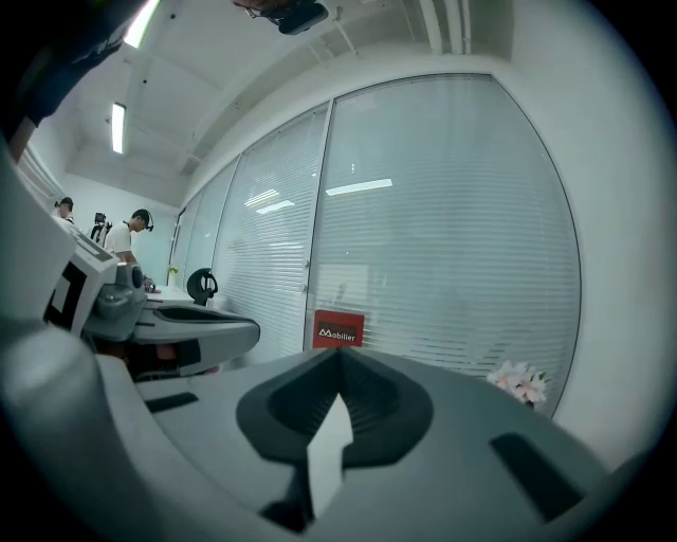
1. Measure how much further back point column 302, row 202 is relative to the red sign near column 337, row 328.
0.249 metres
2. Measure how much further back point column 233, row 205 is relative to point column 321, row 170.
0.403 metres
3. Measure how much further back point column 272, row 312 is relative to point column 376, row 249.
0.197 metres
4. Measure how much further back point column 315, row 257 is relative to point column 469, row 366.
0.310 metres
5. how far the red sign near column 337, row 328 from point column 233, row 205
1.301 metres
